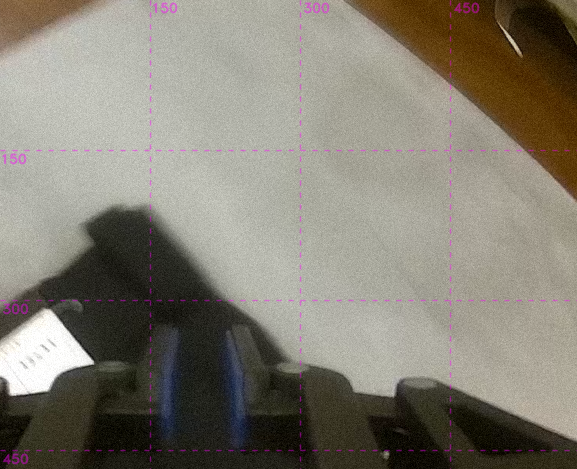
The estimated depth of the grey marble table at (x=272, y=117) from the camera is 10.8 in.
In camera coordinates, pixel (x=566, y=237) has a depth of 11.7 in.
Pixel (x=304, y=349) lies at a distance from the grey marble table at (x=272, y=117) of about 4.5 in.
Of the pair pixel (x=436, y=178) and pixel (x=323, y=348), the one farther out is pixel (x=436, y=178).
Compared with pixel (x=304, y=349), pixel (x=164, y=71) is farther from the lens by 1.9 in.
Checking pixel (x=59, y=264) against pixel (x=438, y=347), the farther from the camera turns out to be pixel (x=438, y=347).
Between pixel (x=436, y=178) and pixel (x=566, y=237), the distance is 3.4 in.
